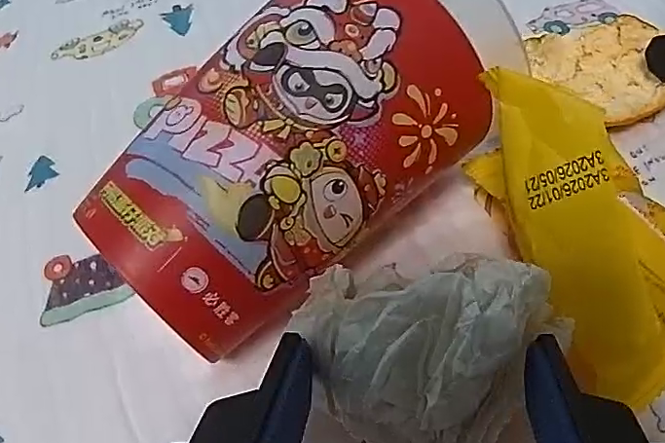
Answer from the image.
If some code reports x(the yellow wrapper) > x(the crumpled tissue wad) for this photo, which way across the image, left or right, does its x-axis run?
right
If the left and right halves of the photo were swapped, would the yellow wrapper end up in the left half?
yes
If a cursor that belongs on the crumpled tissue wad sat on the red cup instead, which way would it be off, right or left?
left
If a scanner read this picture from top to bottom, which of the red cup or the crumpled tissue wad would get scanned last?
the crumpled tissue wad
